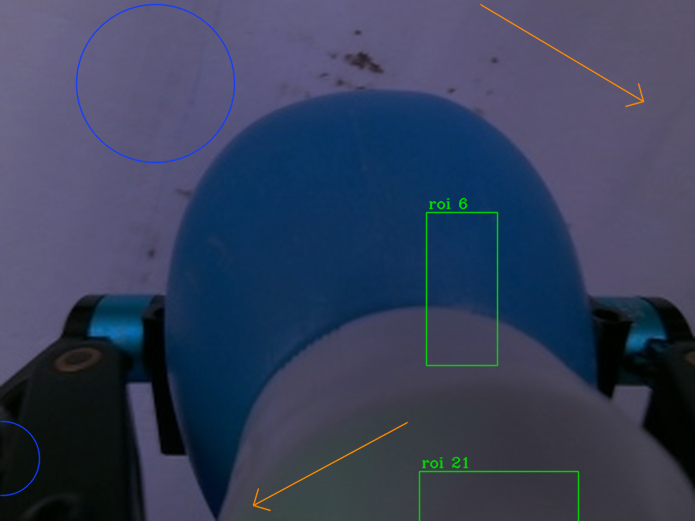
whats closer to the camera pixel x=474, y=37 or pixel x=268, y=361 Pixel x=268, y=361
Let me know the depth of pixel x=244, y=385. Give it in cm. 7.9 centimetres
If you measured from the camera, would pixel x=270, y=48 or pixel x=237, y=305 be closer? Pixel x=237, y=305
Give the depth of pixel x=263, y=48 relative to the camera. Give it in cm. 19.4 centimetres
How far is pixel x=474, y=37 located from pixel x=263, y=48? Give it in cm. 8.9 centimetres
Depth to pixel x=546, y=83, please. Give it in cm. 20.9 centimetres
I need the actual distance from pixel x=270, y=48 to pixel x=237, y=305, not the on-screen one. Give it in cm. 14.8 centimetres
